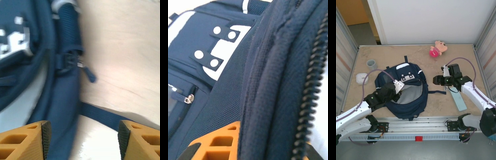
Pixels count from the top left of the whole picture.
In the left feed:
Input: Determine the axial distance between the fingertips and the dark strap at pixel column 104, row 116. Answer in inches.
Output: 3.8 in from the fingertips.
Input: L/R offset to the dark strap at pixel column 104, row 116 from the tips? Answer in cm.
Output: It comes to 3.1 cm to the right.
